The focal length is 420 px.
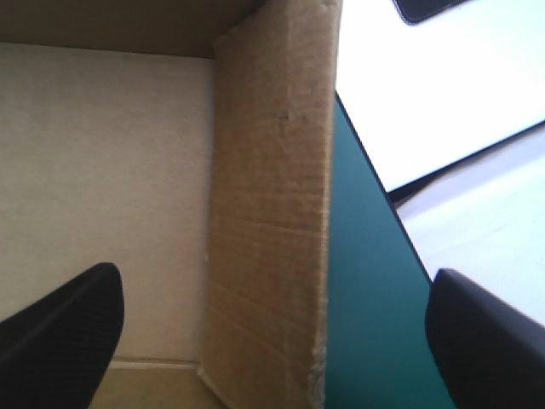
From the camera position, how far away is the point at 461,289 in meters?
0.10

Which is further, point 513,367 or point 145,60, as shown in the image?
point 145,60

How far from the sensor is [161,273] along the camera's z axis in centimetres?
24.2

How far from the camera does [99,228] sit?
0.24 m

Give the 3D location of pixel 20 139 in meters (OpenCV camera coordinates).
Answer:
(-0.143, -0.026, 0.242)

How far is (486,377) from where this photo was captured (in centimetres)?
9.3

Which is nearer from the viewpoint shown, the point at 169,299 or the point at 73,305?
the point at 73,305

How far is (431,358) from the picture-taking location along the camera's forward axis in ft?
0.81

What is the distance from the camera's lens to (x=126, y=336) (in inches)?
9.41

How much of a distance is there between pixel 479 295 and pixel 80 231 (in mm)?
211

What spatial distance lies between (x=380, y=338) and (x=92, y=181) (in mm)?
189

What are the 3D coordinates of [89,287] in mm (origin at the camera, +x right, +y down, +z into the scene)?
(-44, 25, 102)

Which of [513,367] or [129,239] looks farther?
[129,239]

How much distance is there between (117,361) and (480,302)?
207mm

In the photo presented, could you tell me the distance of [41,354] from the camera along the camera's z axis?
3.23 inches

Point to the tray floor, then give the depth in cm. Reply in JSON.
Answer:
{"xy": [102, 170], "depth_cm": 24.3}

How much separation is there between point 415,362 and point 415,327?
2.0 centimetres

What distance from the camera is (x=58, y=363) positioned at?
8.9 cm
